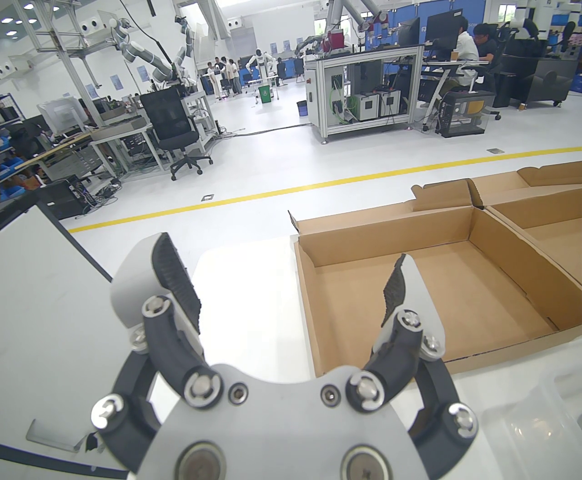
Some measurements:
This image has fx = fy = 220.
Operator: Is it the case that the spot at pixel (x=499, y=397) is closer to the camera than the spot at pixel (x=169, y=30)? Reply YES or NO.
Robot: YES
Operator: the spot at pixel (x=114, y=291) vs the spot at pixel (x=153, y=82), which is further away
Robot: spot at pixel (x=153, y=82)
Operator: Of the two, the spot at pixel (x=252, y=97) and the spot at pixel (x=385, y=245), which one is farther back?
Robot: spot at pixel (x=252, y=97)
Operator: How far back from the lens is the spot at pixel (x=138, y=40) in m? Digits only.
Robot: 2.92
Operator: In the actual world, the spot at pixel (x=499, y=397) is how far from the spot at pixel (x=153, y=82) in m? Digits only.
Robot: 4.45
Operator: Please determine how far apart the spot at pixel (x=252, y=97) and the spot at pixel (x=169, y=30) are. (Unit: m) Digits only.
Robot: 2.80
